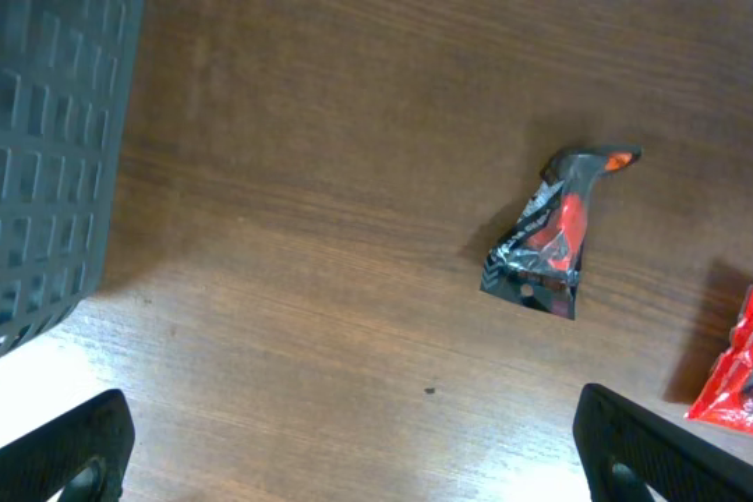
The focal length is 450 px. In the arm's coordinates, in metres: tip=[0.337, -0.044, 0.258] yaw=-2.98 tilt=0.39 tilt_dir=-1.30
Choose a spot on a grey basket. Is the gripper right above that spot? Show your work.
Grey basket: pixel (23, 62)
Going straight down, the gripper lands at: (370, 273)
Offset right in the picture ≈ -0.174 m
Offset up in the picture ≈ 0.119 m
Picture right, in the arm's axes = (cos(yaw), sin(yaw)) = (cos(-2.98), sin(-2.98)) = (-0.987, -0.161)
Picture up, in the arm's axes = (-sin(yaw), cos(yaw)) = (0.161, -0.987)
Move = offset right × picture right + offset up × picture up = -0.174 × (-0.987, -0.161) + 0.119 × (0.161, -0.987) = (0.191, -0.089) m
New position = tip + move = (0.337, -0.044) + (0.191, -0.089) = (0.528, -0.133) m
Length of the move = √(0.191² + (-0.089)²) = 0.211 m
Lined up (within 0.02 m)? 0.211 ≥ 0.02, so no
